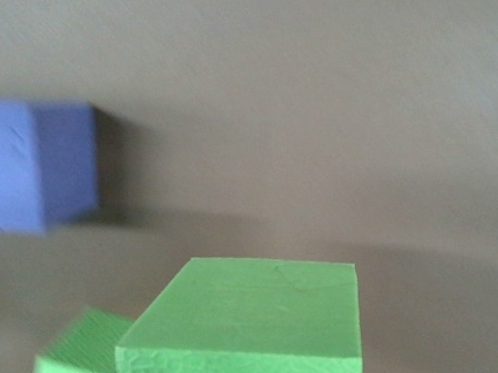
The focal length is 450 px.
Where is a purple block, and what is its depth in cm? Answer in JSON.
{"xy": [2, 166], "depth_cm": 20.2}
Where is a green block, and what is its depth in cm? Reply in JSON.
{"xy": [239, 367], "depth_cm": 10.9}
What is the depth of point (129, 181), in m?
0.262
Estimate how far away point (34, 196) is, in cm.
20.7
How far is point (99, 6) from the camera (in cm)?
23.4
